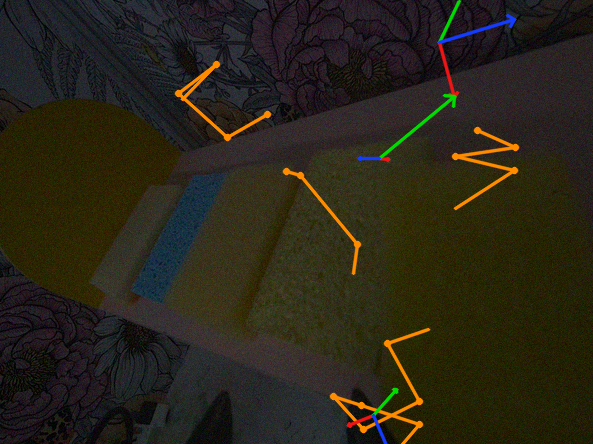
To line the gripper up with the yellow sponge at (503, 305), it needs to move 70 millimetres right.
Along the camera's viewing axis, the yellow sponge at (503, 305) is 90 millimetres out.
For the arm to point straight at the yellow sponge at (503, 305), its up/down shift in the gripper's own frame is 31 millimetres up.
